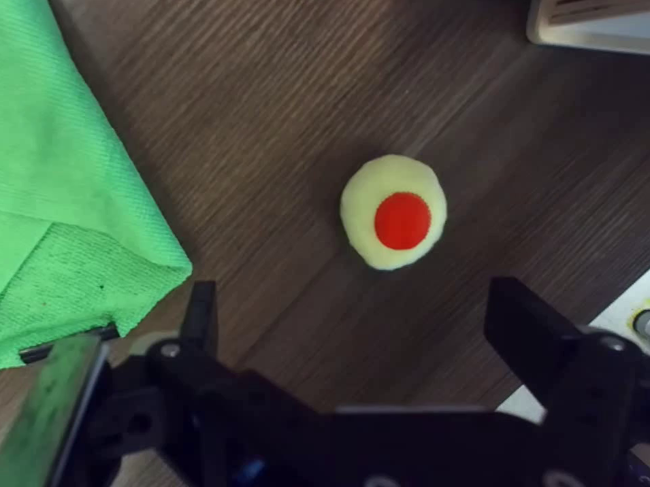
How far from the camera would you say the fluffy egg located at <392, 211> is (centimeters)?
approximately 23.6 cm

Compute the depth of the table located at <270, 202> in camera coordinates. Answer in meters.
approximately 0.256 m

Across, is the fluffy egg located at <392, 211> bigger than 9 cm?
no

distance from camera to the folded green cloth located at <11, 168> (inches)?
approximately 8.6 in

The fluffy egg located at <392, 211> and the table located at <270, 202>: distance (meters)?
approximately 0.061 m

